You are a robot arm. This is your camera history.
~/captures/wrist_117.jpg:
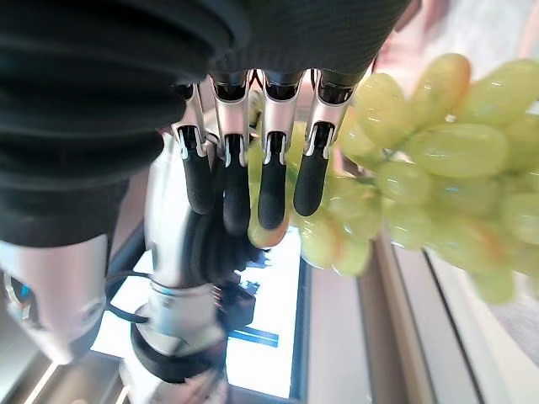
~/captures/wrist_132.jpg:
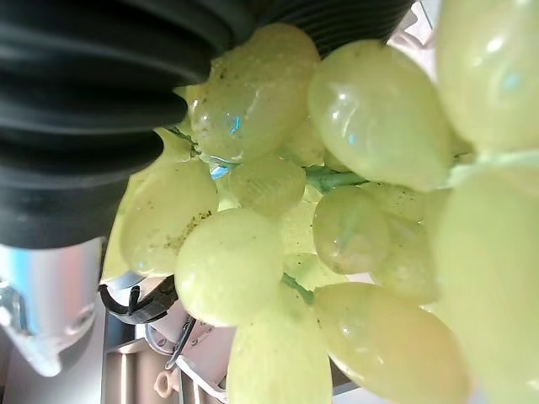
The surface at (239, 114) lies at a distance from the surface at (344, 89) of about 26 millimetres.
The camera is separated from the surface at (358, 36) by 72 millimetres.
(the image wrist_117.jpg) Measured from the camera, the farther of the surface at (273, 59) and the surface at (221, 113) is the surface at (221, 113).
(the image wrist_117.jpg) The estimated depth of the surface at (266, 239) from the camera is 159 millimetres.
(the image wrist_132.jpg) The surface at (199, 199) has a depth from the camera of 79 millimetres.
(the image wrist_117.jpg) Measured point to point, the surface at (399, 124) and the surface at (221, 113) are 81 millimetres apart.
